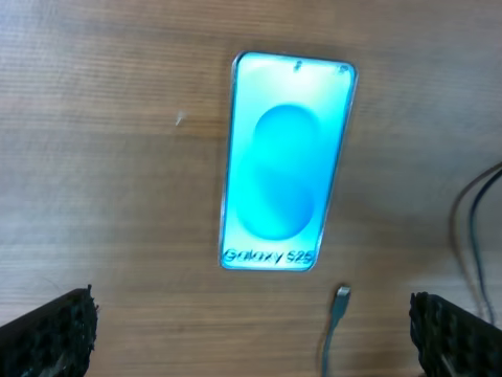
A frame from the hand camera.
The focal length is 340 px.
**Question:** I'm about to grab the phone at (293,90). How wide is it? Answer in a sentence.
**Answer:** The true width of the phone at (293,90) is 68 mm.

